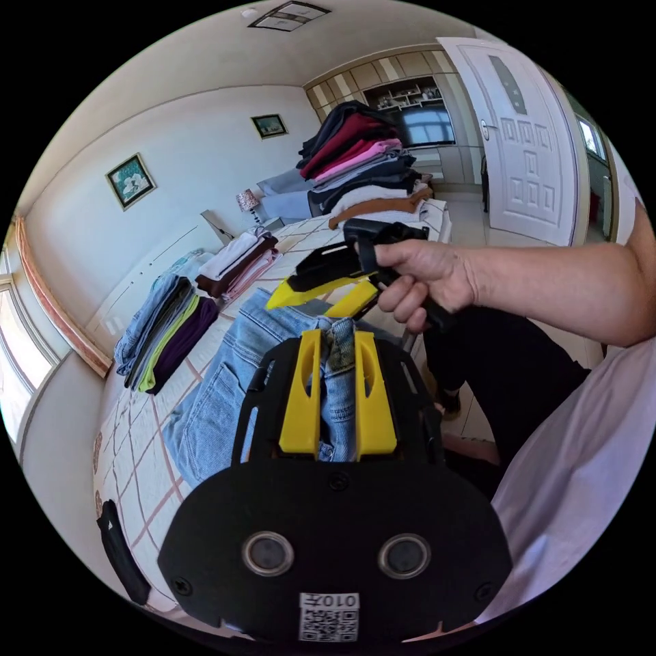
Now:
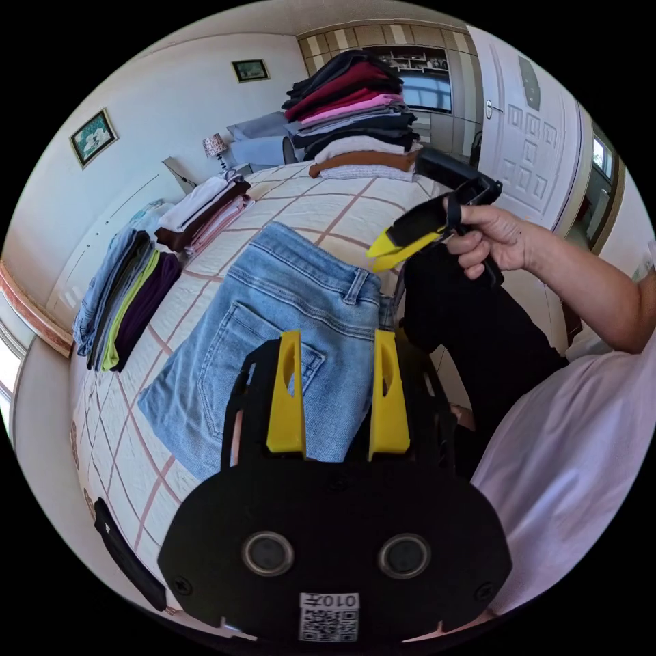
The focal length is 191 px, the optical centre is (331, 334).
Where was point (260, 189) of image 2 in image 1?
[287, 243]
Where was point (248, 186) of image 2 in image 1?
[276, 241]
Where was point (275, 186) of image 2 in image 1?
[300, 239]
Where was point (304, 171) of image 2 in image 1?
[325, 224]
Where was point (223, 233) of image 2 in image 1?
[255, 282]
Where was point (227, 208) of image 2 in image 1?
[259, 261]
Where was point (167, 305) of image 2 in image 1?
[204, 343]
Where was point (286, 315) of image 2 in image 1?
hidden
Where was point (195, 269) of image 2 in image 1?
[230, 313]
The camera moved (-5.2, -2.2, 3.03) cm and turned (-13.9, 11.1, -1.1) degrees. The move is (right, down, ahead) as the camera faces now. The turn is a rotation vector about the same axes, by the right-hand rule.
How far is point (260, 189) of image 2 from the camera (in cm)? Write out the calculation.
Match in image 1: (287, 243)
Lens distortion: too large to triangulate
Depth by eye: about 73.1 cm
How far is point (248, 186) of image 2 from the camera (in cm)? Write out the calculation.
Match in image 1: (276, 241)
Lens distortion: too large to triangulate
Depth by eye: about 57.6 cm
